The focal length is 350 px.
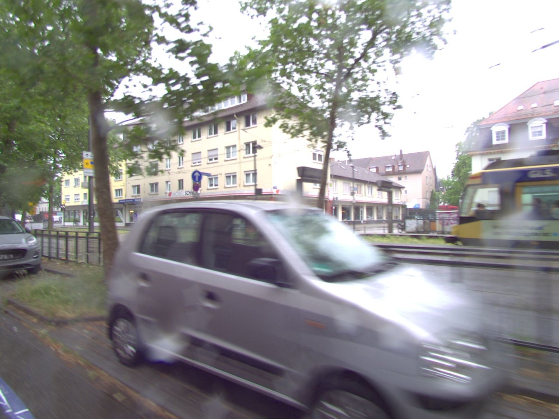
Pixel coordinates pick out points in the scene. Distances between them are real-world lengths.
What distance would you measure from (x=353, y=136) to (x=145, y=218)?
1135 centimetres

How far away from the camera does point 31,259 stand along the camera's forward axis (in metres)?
8.52

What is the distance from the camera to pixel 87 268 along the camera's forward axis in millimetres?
8837

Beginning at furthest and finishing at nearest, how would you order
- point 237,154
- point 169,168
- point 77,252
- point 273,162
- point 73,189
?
point 73,189
point 169,168
point 237,154
point 273,162
point 77,252

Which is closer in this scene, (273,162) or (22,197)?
(22,197)

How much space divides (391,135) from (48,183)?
42.0ft

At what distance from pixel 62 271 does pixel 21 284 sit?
3.67 ft

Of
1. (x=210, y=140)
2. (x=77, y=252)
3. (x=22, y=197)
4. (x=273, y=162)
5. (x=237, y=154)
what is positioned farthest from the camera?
(x=210, y=140)

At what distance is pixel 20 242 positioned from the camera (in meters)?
8.41

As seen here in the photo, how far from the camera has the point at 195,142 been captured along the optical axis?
39.1 metres

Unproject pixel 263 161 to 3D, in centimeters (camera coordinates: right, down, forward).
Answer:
(-153, -446, 3283)

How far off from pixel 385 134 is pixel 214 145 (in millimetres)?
26701

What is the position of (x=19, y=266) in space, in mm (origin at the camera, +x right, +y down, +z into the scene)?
(-6300, 1330, 8263)

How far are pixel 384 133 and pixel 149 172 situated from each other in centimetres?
948

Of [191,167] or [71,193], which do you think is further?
[71,193]

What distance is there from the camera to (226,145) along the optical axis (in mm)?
35985

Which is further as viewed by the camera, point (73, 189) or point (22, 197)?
point (73, 189)

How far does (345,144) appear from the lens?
1395cm

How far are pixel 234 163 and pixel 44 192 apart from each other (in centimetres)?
2463

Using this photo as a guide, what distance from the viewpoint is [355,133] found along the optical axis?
13622 mm

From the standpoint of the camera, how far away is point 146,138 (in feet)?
22.8

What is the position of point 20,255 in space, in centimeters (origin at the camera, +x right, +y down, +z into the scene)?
(-623, 107, 822)

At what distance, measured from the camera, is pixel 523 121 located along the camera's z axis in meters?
43.0
